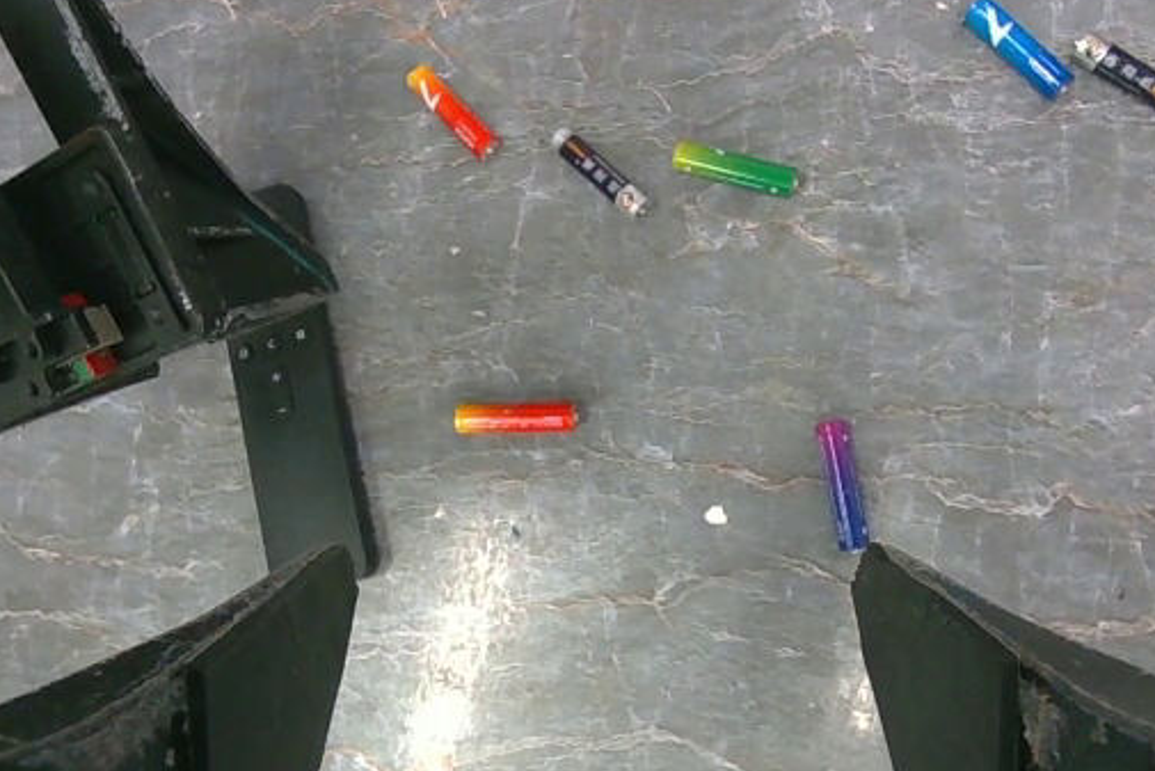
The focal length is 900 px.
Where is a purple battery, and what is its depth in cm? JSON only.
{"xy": [833, 435], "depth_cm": 29.3}
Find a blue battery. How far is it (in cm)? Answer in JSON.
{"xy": [991, 24], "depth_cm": 29.5}
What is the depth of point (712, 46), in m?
0.320
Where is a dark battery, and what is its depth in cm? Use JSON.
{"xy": [1108, 60], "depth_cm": 28.8}
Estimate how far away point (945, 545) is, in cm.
29.2
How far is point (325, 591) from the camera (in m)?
0.138
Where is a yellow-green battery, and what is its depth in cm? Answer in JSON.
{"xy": [746, 172], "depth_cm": 30.5}
